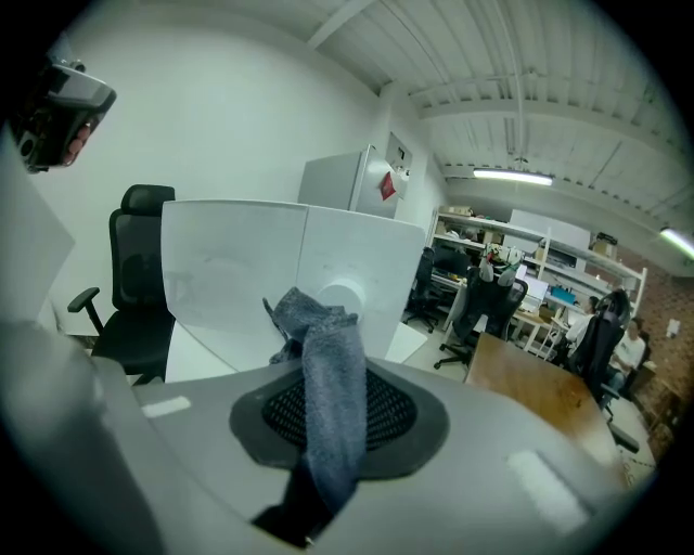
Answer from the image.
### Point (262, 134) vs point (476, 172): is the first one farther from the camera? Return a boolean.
false

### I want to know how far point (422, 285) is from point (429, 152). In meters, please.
roughly 2.28 m

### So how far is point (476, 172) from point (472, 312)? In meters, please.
roughly 2.14 m

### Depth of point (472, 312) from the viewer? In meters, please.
roughly 1.21 m

